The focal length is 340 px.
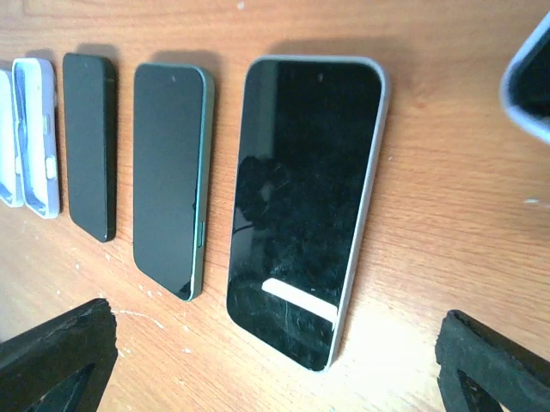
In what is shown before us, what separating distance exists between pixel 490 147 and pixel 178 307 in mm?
213

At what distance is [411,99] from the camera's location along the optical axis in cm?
12.8

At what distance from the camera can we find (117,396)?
0.326m

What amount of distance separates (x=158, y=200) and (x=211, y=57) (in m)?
0.097

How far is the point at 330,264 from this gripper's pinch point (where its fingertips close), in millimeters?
59

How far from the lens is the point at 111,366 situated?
0.095 meters

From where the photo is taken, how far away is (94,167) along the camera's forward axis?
10.56 inches

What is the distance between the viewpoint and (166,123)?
0.670ft

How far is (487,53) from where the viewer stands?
0.367 ft

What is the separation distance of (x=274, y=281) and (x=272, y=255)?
0.014 meters

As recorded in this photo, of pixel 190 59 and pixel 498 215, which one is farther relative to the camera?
pixel 190 59

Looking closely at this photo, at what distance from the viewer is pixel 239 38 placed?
0.567 ft

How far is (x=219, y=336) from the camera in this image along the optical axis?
0.218 m

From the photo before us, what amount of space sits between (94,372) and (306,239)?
0.096 metres

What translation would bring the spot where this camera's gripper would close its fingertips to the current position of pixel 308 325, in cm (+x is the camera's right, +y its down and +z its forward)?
(1.5, 2.6, 6.7)

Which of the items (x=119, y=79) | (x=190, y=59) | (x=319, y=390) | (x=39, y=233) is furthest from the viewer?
(x=39, y=233)

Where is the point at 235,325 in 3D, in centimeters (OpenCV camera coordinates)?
(-2.5, 7.5, 20.8)

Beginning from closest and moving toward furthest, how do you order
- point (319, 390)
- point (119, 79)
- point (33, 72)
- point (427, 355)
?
point (427, 355) → point (319, 390) → point (119, 79) → point (33, 72)

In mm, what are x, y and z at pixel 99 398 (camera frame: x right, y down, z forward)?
(-47, 52, 90)

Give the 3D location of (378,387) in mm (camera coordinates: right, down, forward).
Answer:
(48, 85, 155)

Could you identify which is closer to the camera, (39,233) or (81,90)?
(81,90)

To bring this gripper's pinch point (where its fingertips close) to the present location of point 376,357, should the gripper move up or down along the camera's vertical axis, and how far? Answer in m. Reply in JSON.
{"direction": "down", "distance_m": 0.038}

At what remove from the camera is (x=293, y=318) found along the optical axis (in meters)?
0.168

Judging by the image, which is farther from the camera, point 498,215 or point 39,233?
point 39,233

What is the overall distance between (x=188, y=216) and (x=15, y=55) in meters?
0.318

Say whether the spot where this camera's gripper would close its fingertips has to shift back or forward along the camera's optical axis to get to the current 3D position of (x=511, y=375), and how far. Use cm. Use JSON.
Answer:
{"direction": "back", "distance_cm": 3.0}

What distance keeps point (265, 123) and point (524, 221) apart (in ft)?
0.361
